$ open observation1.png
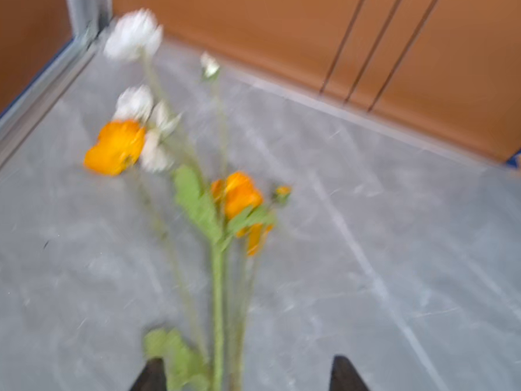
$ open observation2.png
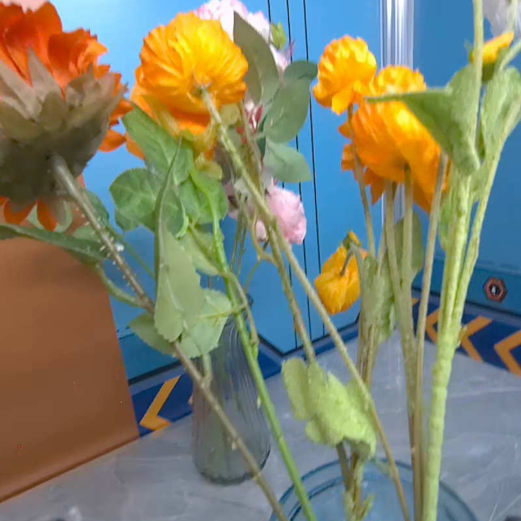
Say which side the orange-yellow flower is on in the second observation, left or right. right
